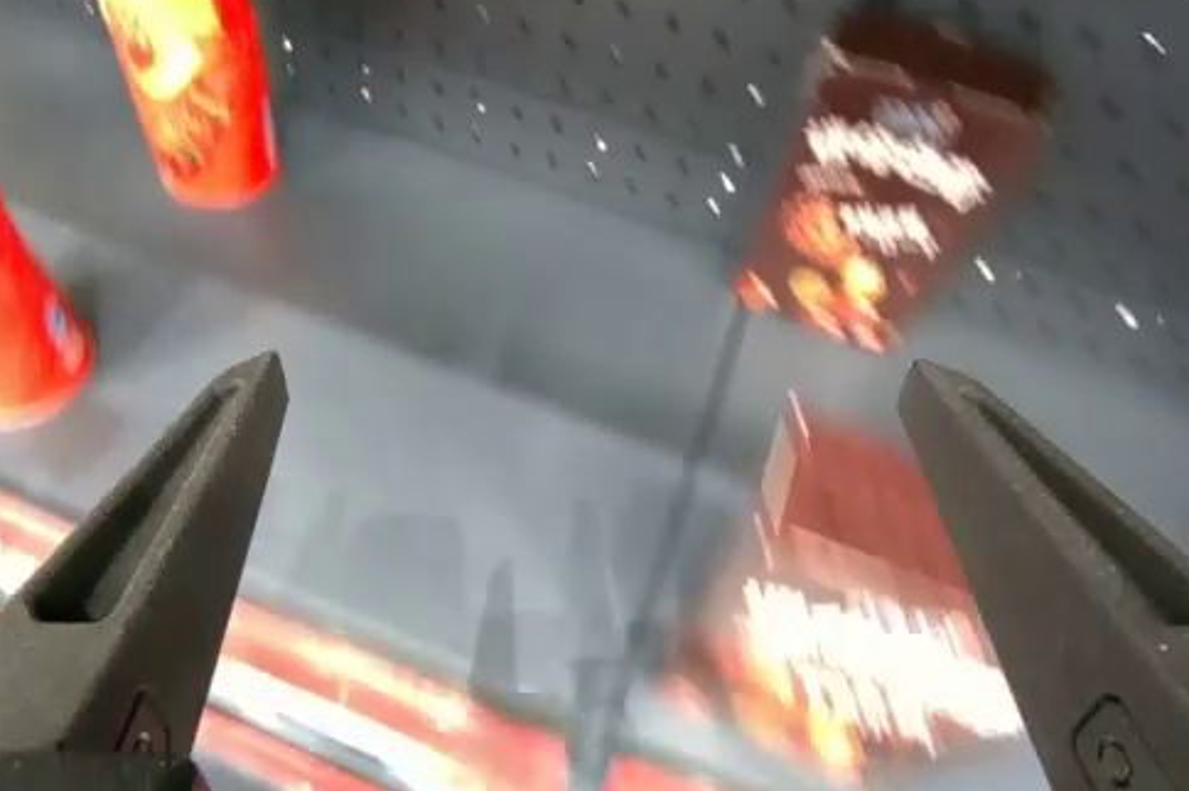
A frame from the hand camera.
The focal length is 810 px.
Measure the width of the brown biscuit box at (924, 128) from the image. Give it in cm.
around 9.7 cm
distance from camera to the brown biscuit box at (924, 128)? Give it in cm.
around 35.3 cm
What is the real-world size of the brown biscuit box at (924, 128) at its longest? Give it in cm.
around 16.1 cm
